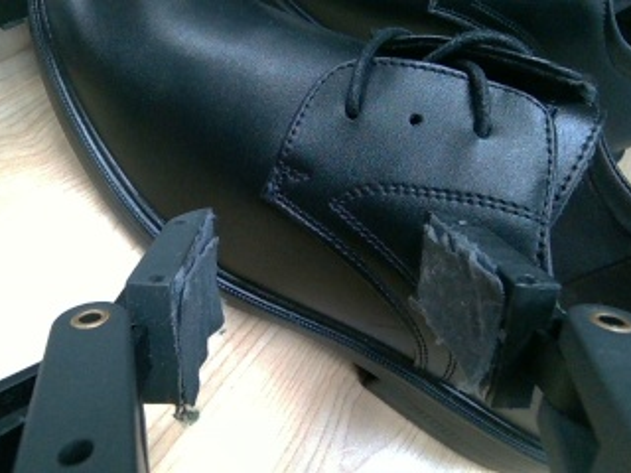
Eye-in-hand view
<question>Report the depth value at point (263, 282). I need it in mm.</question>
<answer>152 mm</answer>
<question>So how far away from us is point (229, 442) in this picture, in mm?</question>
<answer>144 mm</answer>
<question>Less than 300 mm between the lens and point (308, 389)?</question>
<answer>yep</answer>
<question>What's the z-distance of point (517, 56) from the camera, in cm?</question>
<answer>10.3 cm</answer>
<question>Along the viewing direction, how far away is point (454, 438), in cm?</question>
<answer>16.6 cm</answer>
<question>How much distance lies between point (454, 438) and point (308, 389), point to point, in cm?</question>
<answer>5.8 cm</answer>
